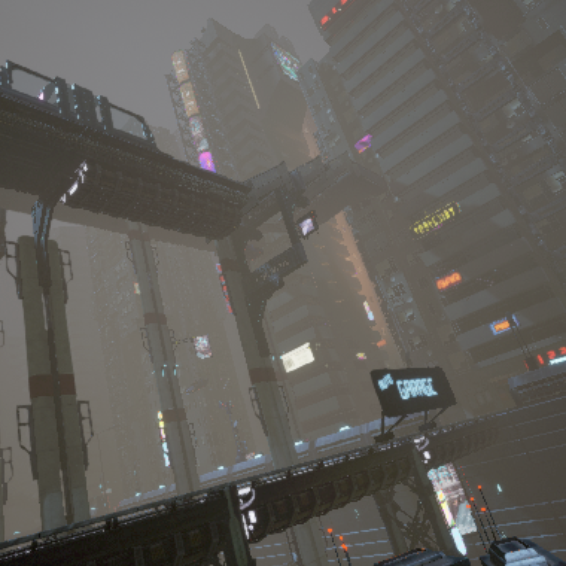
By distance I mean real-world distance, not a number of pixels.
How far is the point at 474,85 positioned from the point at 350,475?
153ft

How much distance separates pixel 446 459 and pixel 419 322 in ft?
81.7

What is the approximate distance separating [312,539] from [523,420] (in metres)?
16.8

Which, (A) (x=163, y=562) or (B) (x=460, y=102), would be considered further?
(B) (x=460, y=102)

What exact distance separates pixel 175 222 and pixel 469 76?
1480 inches

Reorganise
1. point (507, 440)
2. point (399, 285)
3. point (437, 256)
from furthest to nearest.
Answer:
point (399, 285) > point (437, 256) > point (507, 440)

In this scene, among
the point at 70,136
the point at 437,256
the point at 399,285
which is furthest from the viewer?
the point at 399,285

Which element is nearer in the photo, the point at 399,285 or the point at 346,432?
the point at 346,432

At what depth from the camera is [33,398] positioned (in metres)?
21.8

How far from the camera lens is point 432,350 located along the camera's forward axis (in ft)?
166

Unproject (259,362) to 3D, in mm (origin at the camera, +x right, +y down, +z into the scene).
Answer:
(-1834, 5792, 34754)

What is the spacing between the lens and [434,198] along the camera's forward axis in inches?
1998

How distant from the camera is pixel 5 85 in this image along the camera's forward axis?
69.5 ft

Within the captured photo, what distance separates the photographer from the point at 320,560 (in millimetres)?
30591

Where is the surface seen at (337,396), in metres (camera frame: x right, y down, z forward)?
(6.22, 13.61, 57.95)

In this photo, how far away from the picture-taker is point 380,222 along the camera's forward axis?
5588 centimetres

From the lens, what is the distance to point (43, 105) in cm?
2238

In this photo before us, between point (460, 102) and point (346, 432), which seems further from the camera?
point (460, 102)

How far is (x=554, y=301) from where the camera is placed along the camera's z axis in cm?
4313

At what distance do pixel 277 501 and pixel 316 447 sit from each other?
95.6ft

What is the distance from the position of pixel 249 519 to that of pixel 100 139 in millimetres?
19453

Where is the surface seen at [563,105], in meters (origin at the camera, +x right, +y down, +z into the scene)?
(25.88, -16.64, 47.30)

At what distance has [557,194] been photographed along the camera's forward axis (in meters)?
46.7
